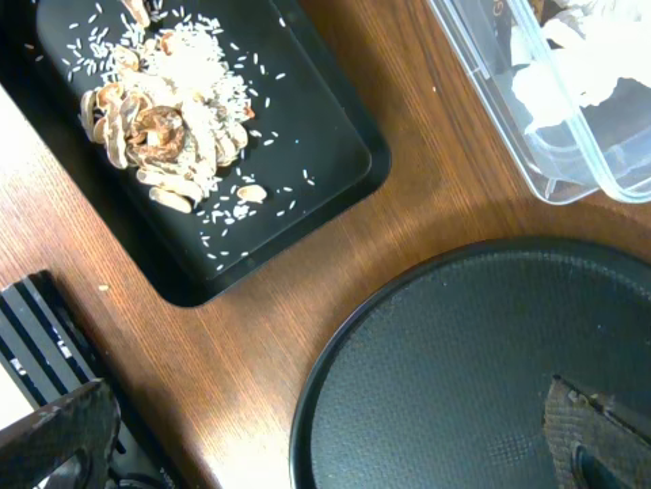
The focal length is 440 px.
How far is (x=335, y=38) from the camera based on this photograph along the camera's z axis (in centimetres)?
31.5

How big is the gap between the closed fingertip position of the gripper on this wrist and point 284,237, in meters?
0.245

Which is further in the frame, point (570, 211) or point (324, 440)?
point (324, 440)

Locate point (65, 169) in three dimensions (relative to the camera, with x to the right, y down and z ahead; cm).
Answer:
(-17.4, -5.1, 29.8)

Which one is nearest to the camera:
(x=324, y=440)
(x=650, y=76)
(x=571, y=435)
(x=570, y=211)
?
(x=571, y=435)

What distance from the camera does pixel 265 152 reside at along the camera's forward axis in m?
0.328

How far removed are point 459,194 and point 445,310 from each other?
0.295ft

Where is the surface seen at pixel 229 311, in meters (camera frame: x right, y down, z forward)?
(-0.076, 0.053, 0.350)

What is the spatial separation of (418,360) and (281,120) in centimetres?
21.4

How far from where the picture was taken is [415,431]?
1.180 ft

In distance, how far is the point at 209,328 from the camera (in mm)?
353

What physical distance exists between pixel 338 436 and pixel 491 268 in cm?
18.5

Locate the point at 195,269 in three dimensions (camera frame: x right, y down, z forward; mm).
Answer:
(-100, 20, 344)

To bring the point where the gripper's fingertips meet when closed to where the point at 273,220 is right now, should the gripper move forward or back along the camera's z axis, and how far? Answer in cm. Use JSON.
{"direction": "forward", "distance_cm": 24.1}

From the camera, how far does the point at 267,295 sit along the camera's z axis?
347 millimetres

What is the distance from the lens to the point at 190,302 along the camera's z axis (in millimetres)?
326

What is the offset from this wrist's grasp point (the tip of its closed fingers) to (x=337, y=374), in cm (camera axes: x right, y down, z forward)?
(0.8, 7.0, 25.9)

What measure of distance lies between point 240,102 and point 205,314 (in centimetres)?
16.5

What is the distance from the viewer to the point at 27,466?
69 millimetres

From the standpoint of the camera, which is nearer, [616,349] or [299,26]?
[299,26]

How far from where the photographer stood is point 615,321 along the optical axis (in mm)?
339

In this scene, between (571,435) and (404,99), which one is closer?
(571,435)

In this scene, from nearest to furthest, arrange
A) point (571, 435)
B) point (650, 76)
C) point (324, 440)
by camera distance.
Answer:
point (571, 435)
point (650, 76)
point (324, 440)

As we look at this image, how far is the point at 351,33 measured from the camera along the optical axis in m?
0.314

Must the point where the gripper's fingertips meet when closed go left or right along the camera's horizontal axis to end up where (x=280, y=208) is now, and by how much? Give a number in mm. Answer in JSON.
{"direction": "left", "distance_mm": 35}

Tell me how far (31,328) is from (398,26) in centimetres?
35.4

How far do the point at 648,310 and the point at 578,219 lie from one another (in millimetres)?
92
